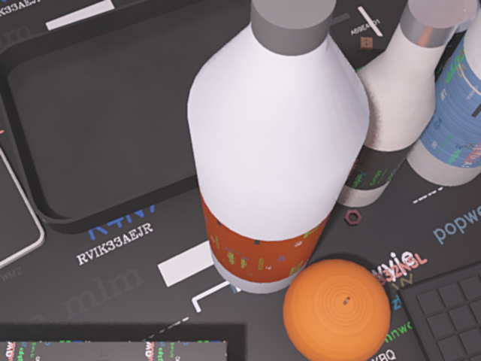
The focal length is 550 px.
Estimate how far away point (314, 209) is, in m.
0.287
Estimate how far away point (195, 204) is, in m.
0.496
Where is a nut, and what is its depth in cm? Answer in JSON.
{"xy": [355, 215], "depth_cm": 49.0}
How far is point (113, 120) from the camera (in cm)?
52.5
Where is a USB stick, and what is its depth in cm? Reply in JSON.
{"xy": [375, 43], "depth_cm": 55.4}
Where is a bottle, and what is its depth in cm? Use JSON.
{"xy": [274, 141], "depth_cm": 23.3}
